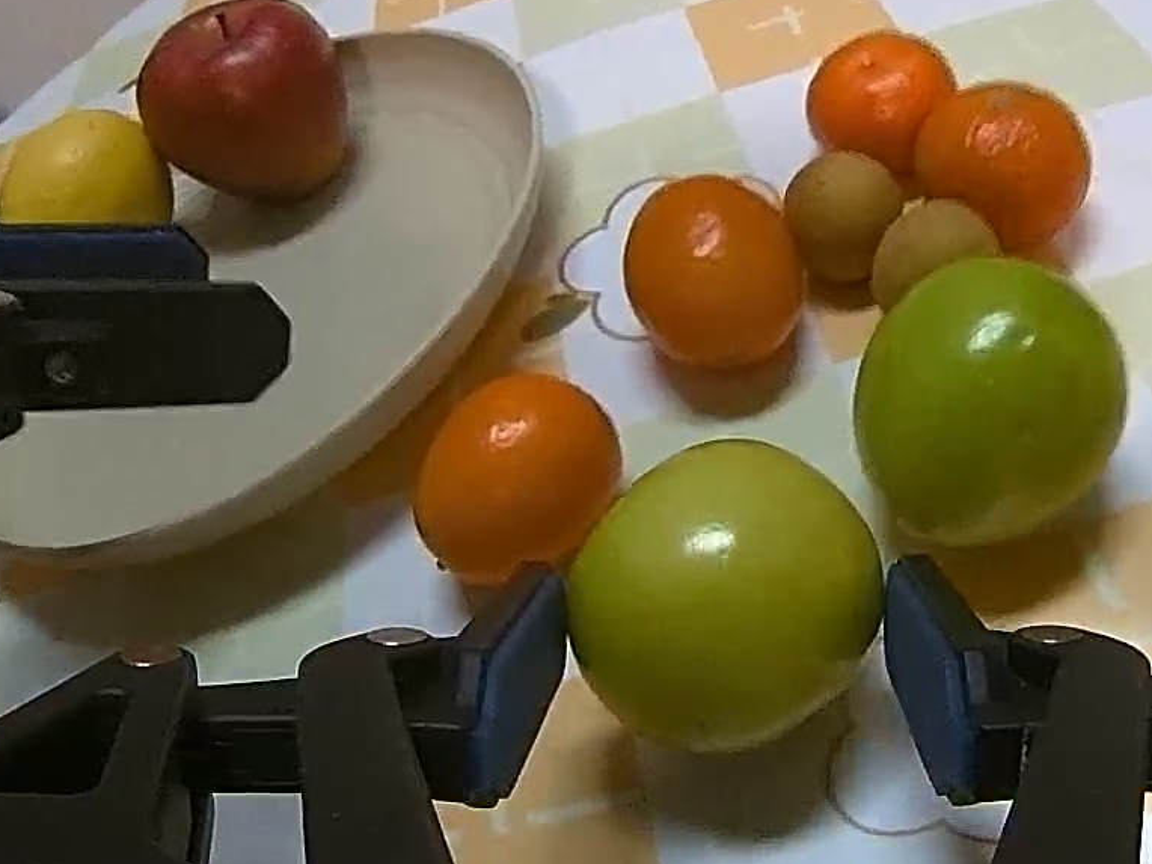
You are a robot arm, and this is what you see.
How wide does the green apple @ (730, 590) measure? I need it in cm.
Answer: 4.1
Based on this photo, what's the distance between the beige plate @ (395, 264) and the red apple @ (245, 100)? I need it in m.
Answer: 0.066
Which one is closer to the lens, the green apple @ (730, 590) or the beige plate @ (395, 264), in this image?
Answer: green apple
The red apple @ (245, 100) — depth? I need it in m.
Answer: 0.290
